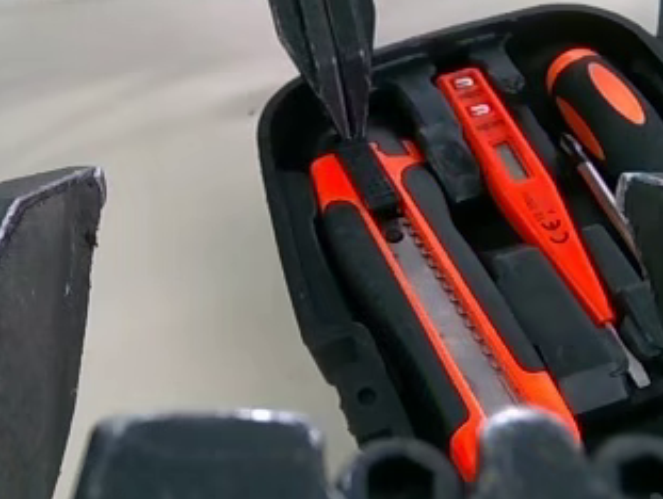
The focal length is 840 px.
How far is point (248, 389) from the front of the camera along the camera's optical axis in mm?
250

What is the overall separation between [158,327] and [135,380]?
0.062ft

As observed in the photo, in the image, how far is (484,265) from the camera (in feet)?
0.808

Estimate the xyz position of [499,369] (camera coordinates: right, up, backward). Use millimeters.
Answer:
(43, -30, -218)

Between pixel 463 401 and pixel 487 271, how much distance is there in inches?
1.88

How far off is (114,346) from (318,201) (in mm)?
77

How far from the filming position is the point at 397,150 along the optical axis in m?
0.276

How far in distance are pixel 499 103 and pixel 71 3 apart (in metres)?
0.204

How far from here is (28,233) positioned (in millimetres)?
76

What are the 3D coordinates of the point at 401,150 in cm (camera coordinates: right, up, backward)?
(2.3, 3.3, -27.6)

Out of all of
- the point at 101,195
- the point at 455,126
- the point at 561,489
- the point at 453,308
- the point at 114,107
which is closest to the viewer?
the point at 561,489

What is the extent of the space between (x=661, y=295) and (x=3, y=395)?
70mm

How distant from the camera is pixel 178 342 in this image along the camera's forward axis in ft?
0.854

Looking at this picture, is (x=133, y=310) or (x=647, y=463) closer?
(x=647, y=463)

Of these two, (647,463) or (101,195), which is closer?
(647,463)

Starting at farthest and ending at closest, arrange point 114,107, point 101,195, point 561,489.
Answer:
point 114,107
point 101,195
point 561,489

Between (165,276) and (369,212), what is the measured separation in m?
0.072

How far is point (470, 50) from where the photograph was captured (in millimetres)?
295

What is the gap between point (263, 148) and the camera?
10.49 inches

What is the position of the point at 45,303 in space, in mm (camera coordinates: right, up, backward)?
(-27, -5, -80)

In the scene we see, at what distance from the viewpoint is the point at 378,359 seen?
0.221 metres

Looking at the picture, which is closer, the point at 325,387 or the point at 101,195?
the point at 101,195

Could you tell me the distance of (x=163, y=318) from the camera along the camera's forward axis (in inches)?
10.44
